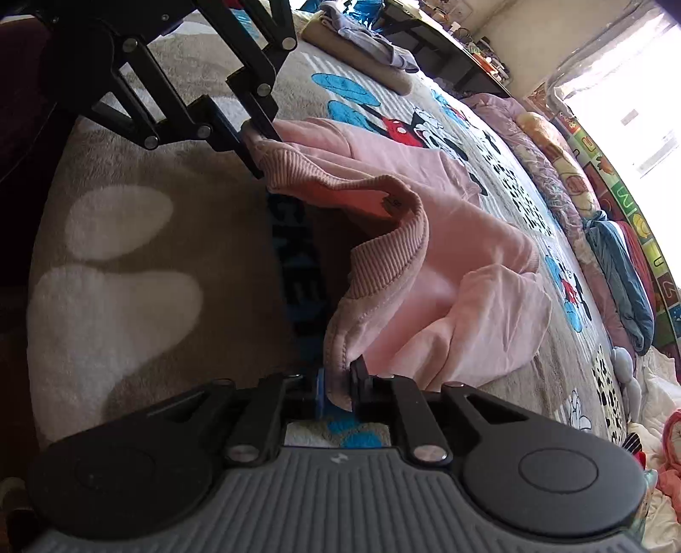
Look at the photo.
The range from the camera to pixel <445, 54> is 67.9 in.
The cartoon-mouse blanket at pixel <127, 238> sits 5.7 in from the camera.
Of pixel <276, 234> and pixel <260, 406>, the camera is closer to pixel <260, 406>.
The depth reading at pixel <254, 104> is 5.7 in.
